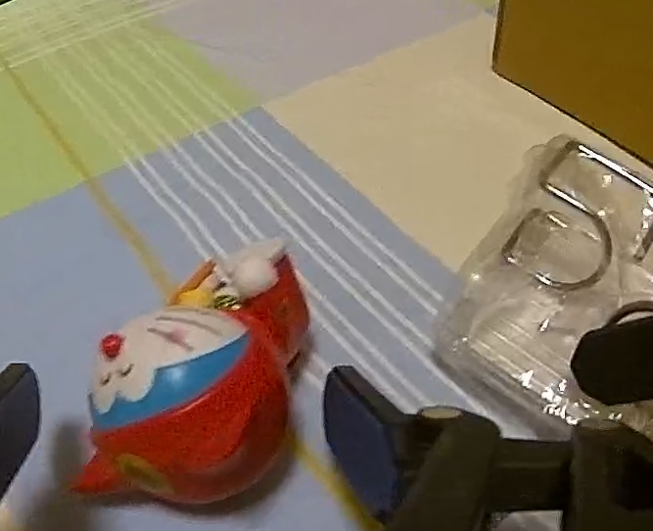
**Which object lies further away from the lens, the red toy at (x=194, y=413) or the spot at pixel (x=566, y=67)?**
The more distant is the spot at pixel (x=566, y=67).

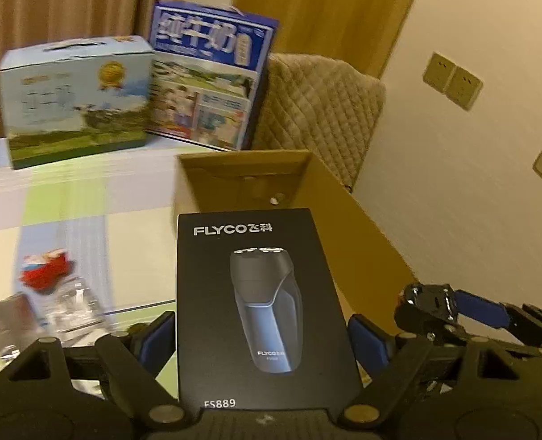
**Which object lies further away from the lens, the cardboard box at (x=317, y=187) or the spot at pixel (x=291, y=344)?**
The more distant is the cardboard box at (x=317, y=187).

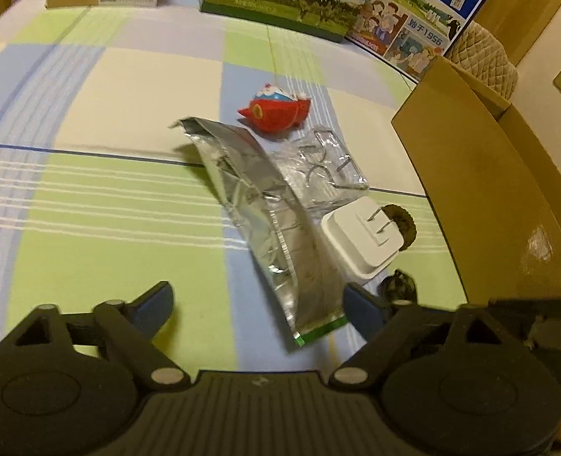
**Which object lies further away from the lens, the foil pouch at (x=268, y=213) or the spot at pixel (x=197, y=237)?**
The more distant is the spot at pixel (x=197, y=237).

